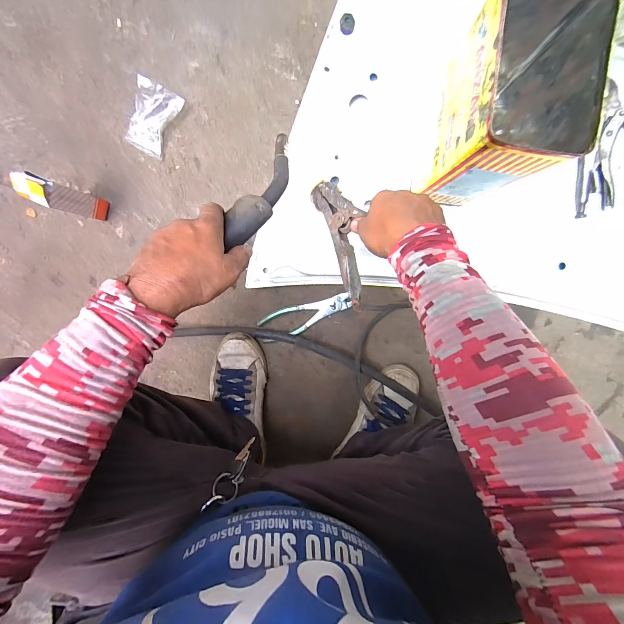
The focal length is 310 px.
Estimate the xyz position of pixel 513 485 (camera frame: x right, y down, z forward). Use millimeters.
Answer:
(120, 104, 183)

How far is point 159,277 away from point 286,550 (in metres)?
0.24

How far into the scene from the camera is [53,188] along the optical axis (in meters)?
0.46

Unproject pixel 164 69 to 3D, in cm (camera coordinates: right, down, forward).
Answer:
(-26.7, -43.7, 55.4)

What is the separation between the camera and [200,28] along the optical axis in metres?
0.54

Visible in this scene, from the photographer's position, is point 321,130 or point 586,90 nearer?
point 586,90

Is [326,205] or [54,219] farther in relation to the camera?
[54,219]

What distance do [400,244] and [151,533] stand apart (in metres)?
0.37

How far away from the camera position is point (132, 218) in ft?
1.93

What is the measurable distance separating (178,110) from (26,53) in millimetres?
307

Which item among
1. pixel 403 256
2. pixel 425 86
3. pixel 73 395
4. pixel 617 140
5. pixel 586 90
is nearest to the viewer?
pixel 73 395

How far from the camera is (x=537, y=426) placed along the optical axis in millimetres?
179

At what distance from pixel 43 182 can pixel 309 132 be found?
0.41m

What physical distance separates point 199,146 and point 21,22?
38.0 centimetres

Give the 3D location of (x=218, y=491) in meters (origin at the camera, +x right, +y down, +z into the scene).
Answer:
(-0.103, 0.199, 0.340)

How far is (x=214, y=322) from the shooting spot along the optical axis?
61.0 centimetres

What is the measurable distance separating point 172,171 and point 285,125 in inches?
8.99

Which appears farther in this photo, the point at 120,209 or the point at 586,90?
the point at 120,209

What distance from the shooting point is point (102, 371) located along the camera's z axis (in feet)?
0.68

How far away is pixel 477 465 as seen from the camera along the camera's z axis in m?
0.20

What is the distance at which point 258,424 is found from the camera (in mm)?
559

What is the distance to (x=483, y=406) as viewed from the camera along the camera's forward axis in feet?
0.66

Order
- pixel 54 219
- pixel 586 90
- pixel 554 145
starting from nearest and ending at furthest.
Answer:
pixel 586 90
pixel 554 145
pixel 54 219
